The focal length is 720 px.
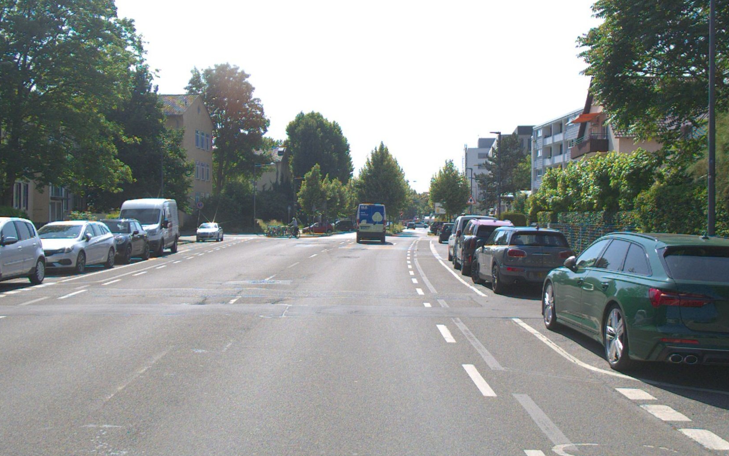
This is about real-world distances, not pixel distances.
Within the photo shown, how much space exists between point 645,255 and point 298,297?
24.9 ft

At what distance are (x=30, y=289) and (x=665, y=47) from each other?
1627 cm

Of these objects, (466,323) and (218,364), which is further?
(466,323)

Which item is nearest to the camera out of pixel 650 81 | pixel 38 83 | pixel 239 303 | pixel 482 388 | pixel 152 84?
pixel 482 388

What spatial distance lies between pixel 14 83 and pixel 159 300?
30.3 metres

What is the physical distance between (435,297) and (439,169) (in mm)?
66247

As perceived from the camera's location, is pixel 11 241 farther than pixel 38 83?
No

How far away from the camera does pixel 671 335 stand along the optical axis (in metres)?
6.84

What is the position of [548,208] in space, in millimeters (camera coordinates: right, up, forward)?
(10196, 1067, 39749)

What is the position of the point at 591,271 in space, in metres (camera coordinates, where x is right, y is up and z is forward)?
(2.84, -0.51, 8.97)

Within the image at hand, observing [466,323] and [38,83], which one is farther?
[38,83]

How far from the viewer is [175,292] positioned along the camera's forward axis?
14464 millimetres

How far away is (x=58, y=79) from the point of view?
39659 mm

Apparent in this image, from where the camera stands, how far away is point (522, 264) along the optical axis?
1536cm

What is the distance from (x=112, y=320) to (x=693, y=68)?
17388 millimetres

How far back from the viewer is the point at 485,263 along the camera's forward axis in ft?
57.3

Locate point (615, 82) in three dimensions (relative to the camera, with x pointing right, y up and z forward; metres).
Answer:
(7.01, 3.88, 19.97)

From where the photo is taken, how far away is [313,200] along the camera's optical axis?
80.0m

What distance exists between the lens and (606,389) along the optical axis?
21.7ft

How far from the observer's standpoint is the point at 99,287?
15428 mm

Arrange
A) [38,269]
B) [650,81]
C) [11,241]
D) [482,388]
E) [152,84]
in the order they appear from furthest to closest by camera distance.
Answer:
1. [152,84]
2. [650,81]
3. [38,269]
4. [11,241]
5. [482,388]

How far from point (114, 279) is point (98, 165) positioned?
21771 mm

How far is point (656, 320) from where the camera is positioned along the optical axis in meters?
7.04
